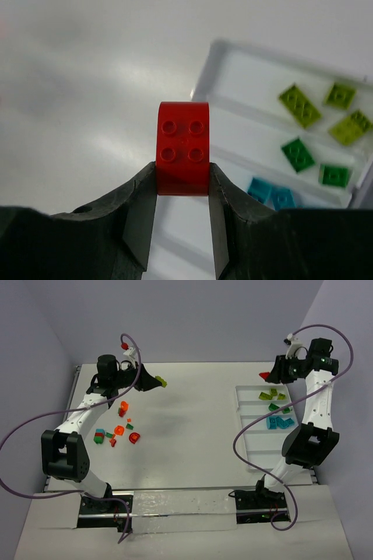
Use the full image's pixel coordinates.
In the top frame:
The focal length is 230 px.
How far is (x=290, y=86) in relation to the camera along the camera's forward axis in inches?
13.27

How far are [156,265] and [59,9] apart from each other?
556 millimetres

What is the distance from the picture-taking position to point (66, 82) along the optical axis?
0.478 m

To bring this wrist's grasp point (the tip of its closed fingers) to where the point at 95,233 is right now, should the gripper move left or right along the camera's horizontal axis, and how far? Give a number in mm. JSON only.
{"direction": "left", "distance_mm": 17}

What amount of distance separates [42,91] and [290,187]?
1.748 feet

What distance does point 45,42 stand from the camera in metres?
0.490

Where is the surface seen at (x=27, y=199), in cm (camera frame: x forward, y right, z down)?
(51.9, -37.5, 14.0)

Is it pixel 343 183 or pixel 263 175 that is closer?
pixel 343 183

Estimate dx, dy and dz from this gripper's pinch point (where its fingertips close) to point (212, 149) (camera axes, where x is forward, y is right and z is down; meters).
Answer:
(0.245, 0.042, 0.000)

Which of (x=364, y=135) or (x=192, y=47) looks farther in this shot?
(x=192, y=47)

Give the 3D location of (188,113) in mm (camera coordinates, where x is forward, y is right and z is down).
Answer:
(141, -2, -16)

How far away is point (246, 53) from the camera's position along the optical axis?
0.376m

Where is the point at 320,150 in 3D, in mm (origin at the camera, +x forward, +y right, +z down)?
(342, 196, 17)

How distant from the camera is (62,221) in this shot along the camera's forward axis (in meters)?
0.043

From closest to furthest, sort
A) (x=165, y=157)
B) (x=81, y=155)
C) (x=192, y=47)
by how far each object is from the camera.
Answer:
(x=165, y=157) → (x=192, y=47) → (x=81, y=155)

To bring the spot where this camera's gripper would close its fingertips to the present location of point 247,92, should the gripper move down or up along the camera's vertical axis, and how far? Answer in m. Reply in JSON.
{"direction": "up", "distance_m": 0.095}

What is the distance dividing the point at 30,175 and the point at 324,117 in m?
0.605

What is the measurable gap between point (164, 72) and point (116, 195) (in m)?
0.359

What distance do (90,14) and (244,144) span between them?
39.8 cm

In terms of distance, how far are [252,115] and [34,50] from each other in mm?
486

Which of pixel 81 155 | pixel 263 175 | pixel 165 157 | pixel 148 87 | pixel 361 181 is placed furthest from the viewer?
pixel 81 155

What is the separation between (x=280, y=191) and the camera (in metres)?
0.343

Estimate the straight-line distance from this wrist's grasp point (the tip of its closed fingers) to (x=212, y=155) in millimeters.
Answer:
249

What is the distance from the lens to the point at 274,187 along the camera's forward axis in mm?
349

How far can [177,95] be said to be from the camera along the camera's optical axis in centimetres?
41.2

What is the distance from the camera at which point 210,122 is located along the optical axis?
0.394 metres

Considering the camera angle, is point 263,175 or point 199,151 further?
point 263,175
